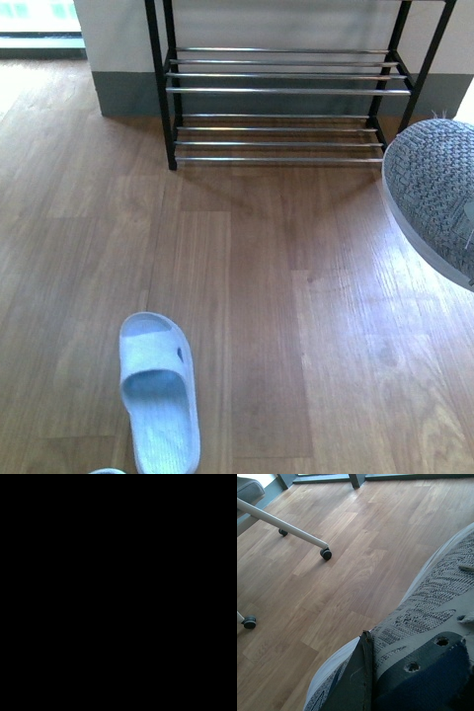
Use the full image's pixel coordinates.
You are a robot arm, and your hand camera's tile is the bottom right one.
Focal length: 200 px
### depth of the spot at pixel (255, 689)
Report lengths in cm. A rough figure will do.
68 centimetres

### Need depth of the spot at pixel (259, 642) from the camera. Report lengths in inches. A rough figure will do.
32 inches

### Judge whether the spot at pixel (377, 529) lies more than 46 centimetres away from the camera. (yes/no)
yes

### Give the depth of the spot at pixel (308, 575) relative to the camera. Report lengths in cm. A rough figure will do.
97 centimetres

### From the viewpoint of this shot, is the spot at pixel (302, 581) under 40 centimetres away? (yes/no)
no

